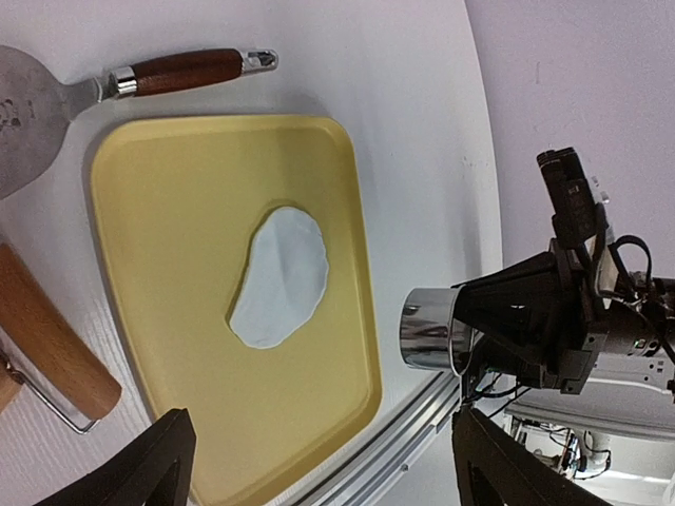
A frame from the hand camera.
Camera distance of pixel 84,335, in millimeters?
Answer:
Around 173 mm.
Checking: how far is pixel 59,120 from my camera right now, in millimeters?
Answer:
Around 158 mm.
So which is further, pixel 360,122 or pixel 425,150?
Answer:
Pixel 425,150.
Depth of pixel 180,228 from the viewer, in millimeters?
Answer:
Around 217 mm.
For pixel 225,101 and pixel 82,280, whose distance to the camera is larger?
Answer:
Pixel 225,101.
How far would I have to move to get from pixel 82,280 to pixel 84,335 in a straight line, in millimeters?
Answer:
Around 33 mm.
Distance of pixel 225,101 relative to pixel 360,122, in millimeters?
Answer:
Around 151 mm.
